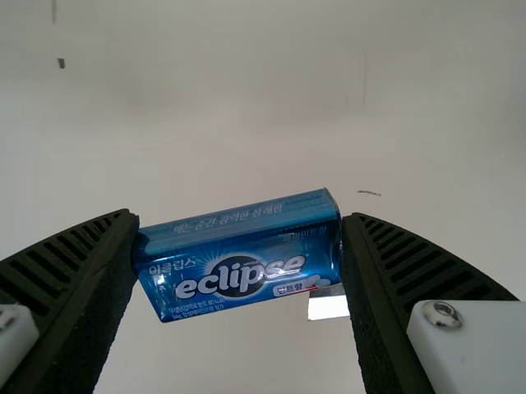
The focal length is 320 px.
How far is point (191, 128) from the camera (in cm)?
23.9
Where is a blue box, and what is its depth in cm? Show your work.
Location: (271, 249)
Endpoints: (139, 278), (340, 234)
Size in the image = √((340 − 139)² + (278 − 234)²) = 206 px
Actual size ≈ 7.3 cm
Depth = focal length × actual size ÷ size in the image = 320 × 7.3 ÷ 206 = 11.3 cm
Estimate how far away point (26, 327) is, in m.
0.07
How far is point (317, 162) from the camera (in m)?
0.26
